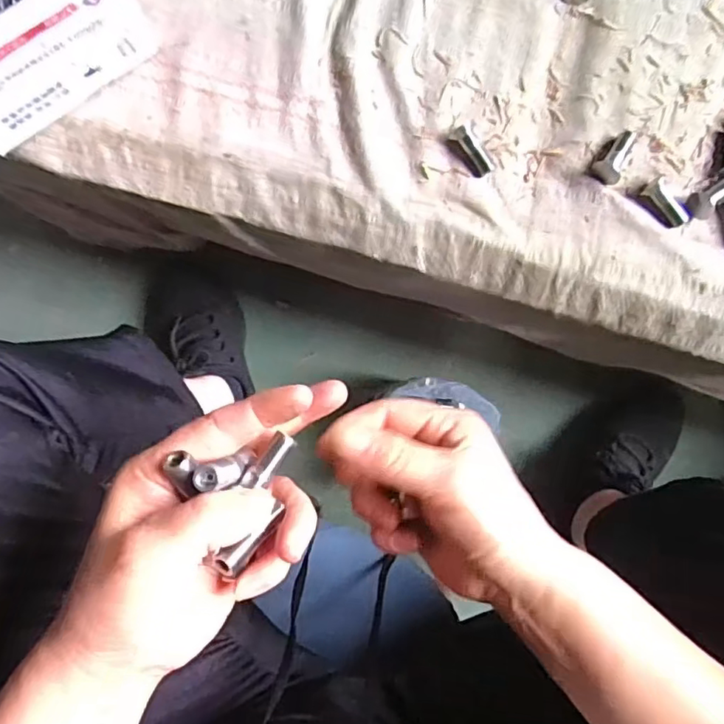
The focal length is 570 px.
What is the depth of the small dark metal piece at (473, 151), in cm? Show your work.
Edges: (453, 128), (486, 176)
Real span ≈ 3.8 cm
Span in the image = √((486 − 453)² + (176 − 128)²) = 58 px
Depth = focal length × real span ÷ span in the image = 570 × 3.8 ÷ 58 = 37.3 cm
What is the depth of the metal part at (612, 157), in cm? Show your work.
Edges: (631, 130), (598, 181)
Real span ≈ 4.0 cm
Span in the image = √((631 − 598)² + (181 − 130)²) = 61 px
Depth = focal length × real span ÷ span in the image = 570 × 4.0 ÷ 61 = 37.4 cm
